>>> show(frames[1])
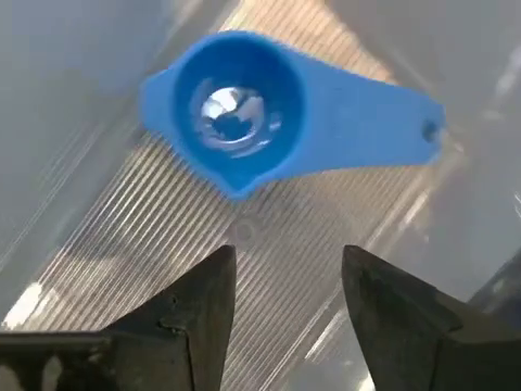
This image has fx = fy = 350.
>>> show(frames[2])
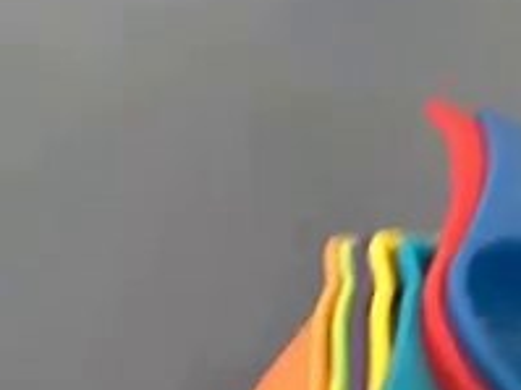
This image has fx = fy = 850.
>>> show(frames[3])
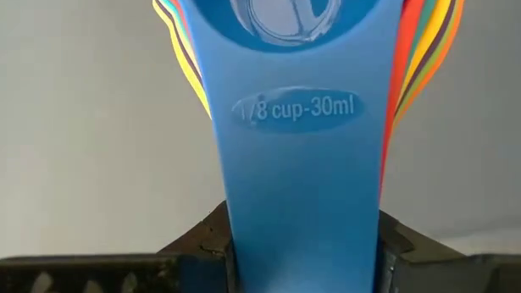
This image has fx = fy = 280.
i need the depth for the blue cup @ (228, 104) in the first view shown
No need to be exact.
141 millimeters from the camera.
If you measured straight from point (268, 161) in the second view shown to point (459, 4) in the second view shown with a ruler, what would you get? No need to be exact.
I get 178 millimeters.
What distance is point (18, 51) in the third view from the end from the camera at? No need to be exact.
Point (18, 51) in the third view from the end sits about 129 millimeters away.
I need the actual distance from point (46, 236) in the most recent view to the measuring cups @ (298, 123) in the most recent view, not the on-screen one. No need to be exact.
approx 346 millimeters
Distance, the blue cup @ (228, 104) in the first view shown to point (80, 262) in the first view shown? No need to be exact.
Somewhere around 92 millimeters.
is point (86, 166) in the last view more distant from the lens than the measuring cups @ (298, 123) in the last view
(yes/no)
Yes
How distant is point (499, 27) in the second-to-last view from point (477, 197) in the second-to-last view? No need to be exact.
Around 254 millimeters.
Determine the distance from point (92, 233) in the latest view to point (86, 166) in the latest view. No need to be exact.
Somewhere around 69 millimeters.
